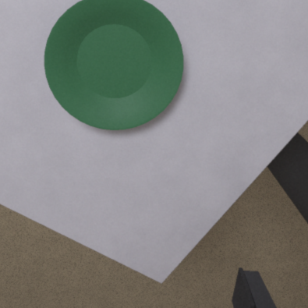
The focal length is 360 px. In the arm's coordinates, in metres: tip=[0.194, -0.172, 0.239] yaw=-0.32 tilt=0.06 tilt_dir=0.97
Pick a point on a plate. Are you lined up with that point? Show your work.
Plate: at (114, 61)
Spot straight below the gripper: (116, 65)
Offset right in the image ≈ -0.003 m
Offset up in the image ≈ 0.004 m
Image right, in the arm's axes = (cos(yaw), sin(yaw)) = (cos(-0.32), sin(-0.32)) = (0.949, -0.315)
Image up, in the arm's axes = (-sin(yaw), cos(yaw)) = (0.315, 0.949)
Move = offset right · image right + offset up · image up = -0.003 · (0.949, -0.315) + 0.004 · (0.315, 0.949) = (-0.002, 0.005) m
Target = tip + move = (0.194, -0.172) + (-0.002, 0.005) = (0.192, -0.167) m
Length of the move = √((-0.002)² + 0.005²) = 0.005 m
Lined up (within 0.02 m)? 0.005 < 0.02, so yes
